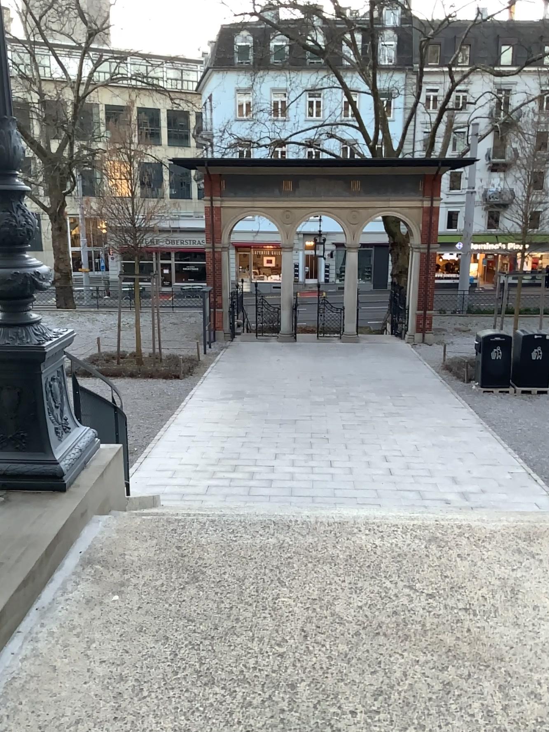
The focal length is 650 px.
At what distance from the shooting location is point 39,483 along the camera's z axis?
3.42 metres

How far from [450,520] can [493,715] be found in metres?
1.39

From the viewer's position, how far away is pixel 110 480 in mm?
3826

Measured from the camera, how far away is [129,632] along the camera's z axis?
8.32 ft

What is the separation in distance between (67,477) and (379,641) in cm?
184

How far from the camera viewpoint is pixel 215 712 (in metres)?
2.15

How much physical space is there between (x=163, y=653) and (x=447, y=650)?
1046 millimetres

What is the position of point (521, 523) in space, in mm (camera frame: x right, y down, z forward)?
(1289, 824, 3409)

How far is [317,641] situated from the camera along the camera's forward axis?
8.13 feet

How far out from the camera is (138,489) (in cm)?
409

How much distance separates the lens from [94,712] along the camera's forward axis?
2.14 metres

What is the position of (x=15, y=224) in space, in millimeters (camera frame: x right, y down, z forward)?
(-1326, -724, 3349)

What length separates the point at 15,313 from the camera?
11.3 ft

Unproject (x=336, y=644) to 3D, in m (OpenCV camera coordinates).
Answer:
(0.23, 1.04, 2.46)

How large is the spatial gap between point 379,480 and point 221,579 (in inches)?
66.1

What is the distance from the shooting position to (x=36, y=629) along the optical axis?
8.39 ft

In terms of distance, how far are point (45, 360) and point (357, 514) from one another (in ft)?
6.19

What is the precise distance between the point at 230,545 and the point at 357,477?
139cm
